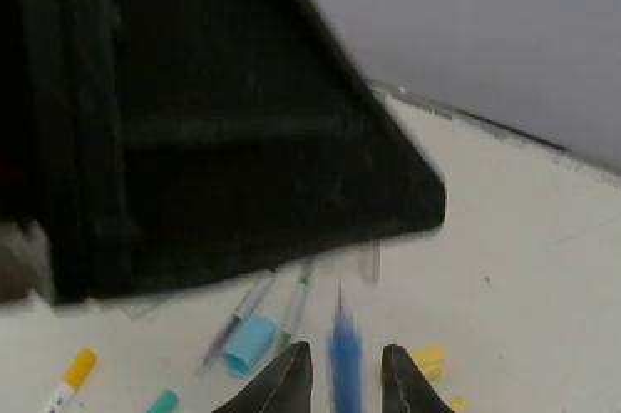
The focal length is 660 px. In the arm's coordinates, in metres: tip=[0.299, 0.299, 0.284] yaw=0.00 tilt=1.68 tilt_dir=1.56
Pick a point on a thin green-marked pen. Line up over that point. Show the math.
Thin green-marked pen: at (295, 311)
Spot straight below the gripper: (344, 361)
Error right in the image ~ -0.061 m
Error up in the image ~ 0.245 m
Image right, in the arm's axes = (cos(yaw), sin(yaw)) = (cos(0.00), sin(0.00)) = (1.000, 0.000)
Image up, in the arm's axes = (-sin(yaw), cos(yaw)) = (0.000, 1.000)
Move = error right * image right + error up * image up = -0.061 * (1.000, 0.000) + 0.245 * (0.000, 1.000) = (-0.061, 0.245) m
Target = tip + move = (0.299, 0.299) + (-0.061, 0.245) = (0.238, 0.544) m
Length of the move = sqrt((-0.061)**2 + 0.245**2) = 0.252 m
Lined up already (within 0.02 m)? 0.252 >= 0.02, so no
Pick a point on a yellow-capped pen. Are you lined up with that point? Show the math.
Yellow-capped pen: at (82, 363)
Spot straight below the gripper: (344, 361)
Error right in the image ~ -0.209 m
Error up in the image ~ 0.198 m
Image right, in the arm's axes = (cos(yaw), sin(yaw)) = (cos(0.00), sin(0.00)) = (1.000, 0.000)
Image up, in the arm's axes = (-sin(yaw), cos(yaw)) = (0.000, 1.000)
Move = error right * image right + error up * image up = -0.209 * (1.000, 0.000) + 0.198 * (0.000, 1.000) = (-0.209, 0.198) m
Target = tip + move = (0.299, 0.299) + (-0.209, 0.198) = (0.090, 0.497) m
Length of the move = sqrt((-0.209)**2 + 0.198**2) = 0.288 m
Lined up (within 0.02 m)? 0.288 >= 0.02, so no
